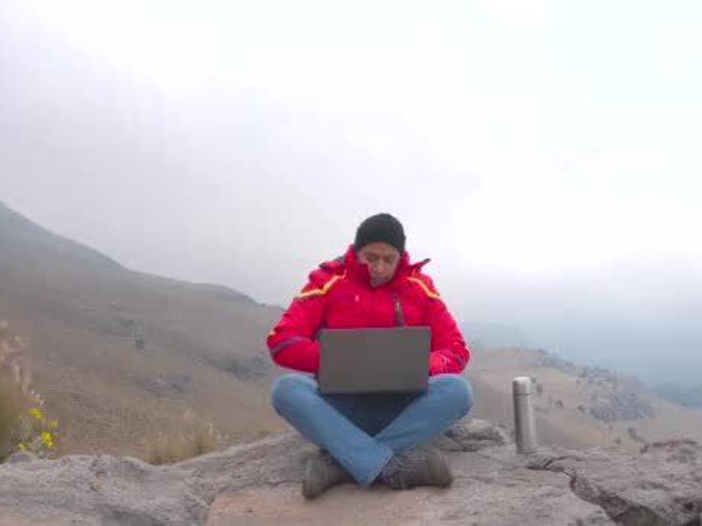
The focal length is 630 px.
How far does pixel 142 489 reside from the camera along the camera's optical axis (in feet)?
13.9

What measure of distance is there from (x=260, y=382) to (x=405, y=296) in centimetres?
2939

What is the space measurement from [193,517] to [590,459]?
319 centimetres

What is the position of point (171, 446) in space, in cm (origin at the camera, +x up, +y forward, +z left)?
(-223, 763, 217)

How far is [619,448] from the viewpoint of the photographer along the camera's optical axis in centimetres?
570

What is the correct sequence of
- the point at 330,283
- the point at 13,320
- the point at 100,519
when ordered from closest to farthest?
the point at 100,519 < the point at 330,283 < the point at 13,320

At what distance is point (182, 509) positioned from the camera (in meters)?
4.07

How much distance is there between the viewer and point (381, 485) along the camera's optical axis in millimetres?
4327

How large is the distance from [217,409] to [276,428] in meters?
3.68

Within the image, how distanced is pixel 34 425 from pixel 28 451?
0.96 meters

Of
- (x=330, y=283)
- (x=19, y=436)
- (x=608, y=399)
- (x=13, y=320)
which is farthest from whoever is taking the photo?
(x=608, y=399)

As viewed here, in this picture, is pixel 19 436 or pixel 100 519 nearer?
pixel 100 519

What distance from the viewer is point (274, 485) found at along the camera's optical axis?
4.69 m

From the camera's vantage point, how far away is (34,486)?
379cm

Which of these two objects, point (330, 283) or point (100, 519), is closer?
point (100, 519)

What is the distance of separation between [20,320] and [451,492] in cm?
2625

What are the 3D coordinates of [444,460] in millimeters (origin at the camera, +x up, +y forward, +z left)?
(-1352, 4333, -635)

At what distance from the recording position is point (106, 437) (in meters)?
15.3

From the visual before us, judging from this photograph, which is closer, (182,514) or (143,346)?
(182,514)

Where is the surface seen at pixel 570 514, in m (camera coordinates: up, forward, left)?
(-1.54, 3.90, -1.34)

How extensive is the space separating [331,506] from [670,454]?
117 inches

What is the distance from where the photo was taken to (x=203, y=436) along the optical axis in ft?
26.5

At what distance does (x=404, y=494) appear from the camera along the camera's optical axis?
4.18 meters
